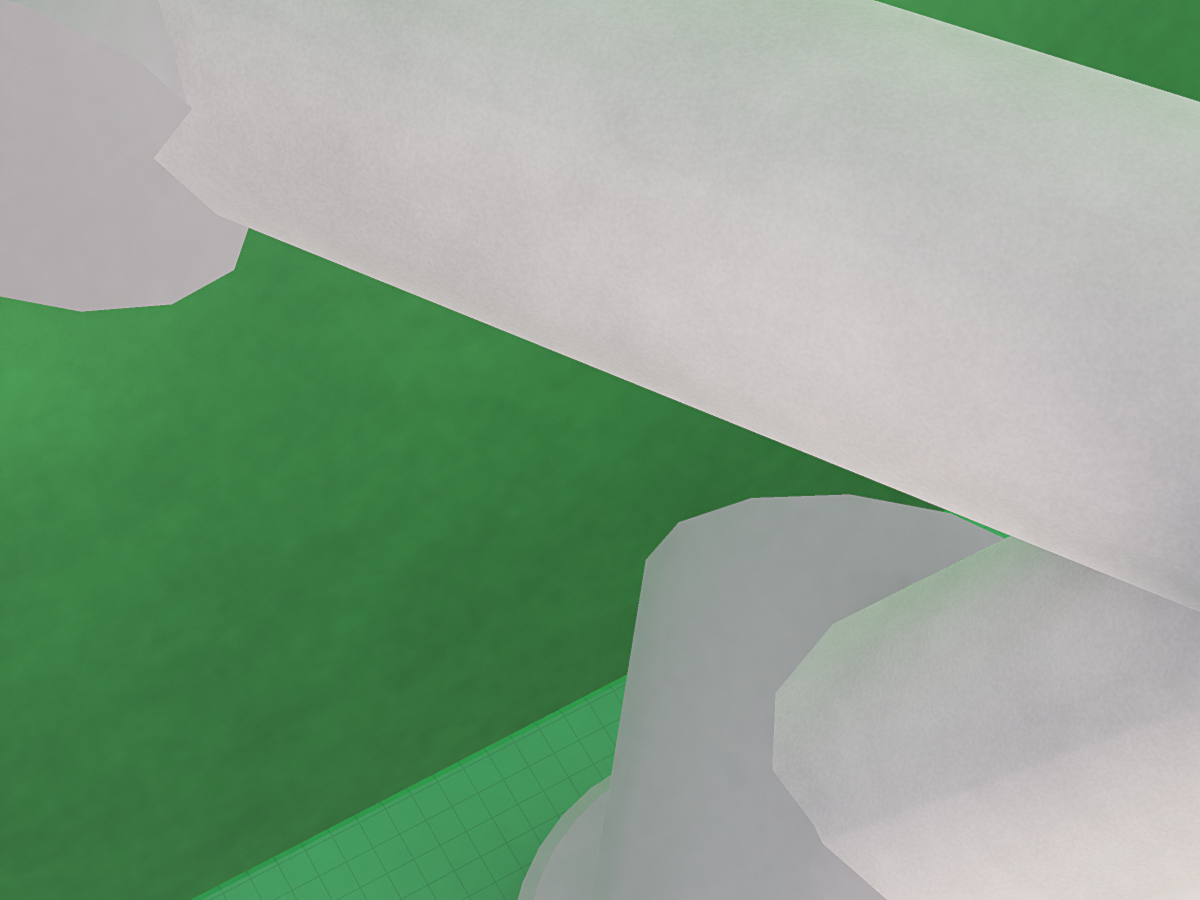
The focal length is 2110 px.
farthest of pixel (480, 167) and pixel (559, 626): pixel (559, 626)
farthest of pixel (661, 9) and pixel (855, 722): pixel (855, 722)
farthest of pixel (624, 727) and pixel (566, 891): pixel (566, 891)
pixel (339, 841) z-depth: 0.576 m
